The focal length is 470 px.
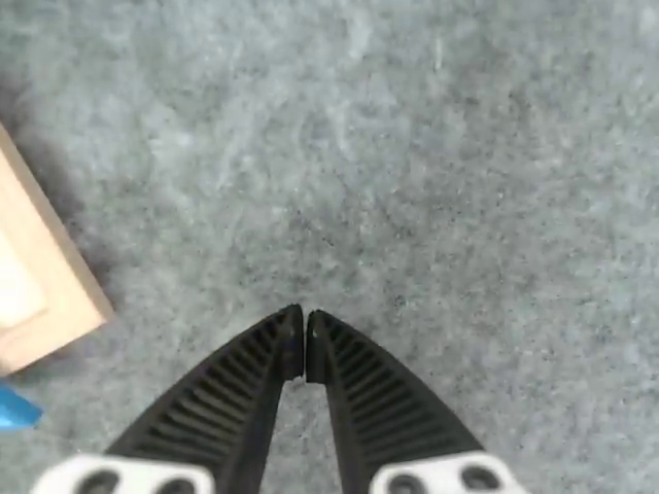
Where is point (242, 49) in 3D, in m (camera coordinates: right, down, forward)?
(-0.022, -0.052, 0.126)

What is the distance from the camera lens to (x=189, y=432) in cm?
8.3

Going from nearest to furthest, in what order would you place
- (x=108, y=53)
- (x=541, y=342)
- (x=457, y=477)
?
(x=457, y=477)
(x=108, y=53)
(x=541, y=342)

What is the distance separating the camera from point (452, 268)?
0.455ft

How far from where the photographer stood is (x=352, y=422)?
0.287ft

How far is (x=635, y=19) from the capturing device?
0.456 feet

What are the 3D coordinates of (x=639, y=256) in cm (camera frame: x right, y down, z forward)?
(9.8, 0.5, 14.6)

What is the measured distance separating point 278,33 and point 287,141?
0.029 m

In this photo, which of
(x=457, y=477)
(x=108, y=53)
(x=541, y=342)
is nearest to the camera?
(x=457, y=477)

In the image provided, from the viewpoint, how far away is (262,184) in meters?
0.130

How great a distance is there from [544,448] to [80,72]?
173 millimetres

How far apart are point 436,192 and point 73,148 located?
0.328 ft

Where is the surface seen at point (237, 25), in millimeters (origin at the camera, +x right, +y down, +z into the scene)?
(-23, -58, 126)

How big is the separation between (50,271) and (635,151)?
16.9cm

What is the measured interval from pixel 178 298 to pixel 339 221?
50mm

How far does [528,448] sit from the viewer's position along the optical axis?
147 mm

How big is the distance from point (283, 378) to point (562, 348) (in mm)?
89

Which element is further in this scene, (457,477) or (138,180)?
(138,180)

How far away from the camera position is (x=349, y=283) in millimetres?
135

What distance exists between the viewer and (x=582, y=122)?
14.0 centimetres

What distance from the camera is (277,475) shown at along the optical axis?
5.37 inches

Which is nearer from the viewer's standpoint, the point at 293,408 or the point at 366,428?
the point at 366,428
